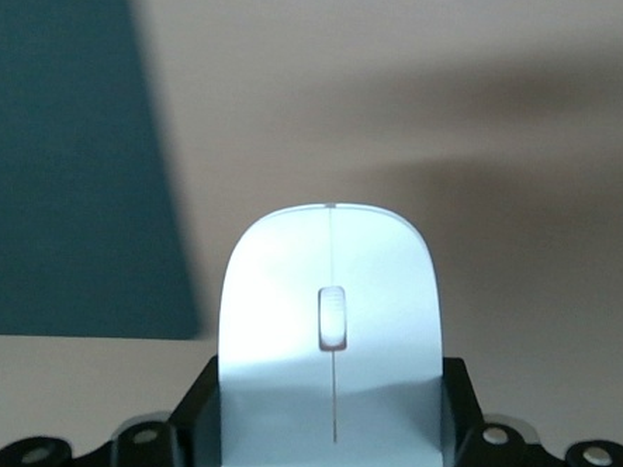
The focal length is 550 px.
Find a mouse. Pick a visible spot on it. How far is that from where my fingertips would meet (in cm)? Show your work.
Where the fingertips would meet: at (335, 383), depth ≈ 16.4 cm
Mouse: at (332, 355), depth ≈ 14.1 cm
Ahead = object depth - fingertip depth = 14.1 - 16.4 = -2.3 cm
Right of the fingertips ≈ 0.1 cm
Down from the fingertips ≈ -1.6 cm
Total distance = sqrt(ahead^2 + right^2 + down^2) = sqrt((-2.3)^2 + 0.1^2 + (-1.6)^2) = 2.8 cm
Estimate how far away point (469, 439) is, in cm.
11.2
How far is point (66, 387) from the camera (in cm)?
36.1
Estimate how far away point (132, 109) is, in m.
0.285
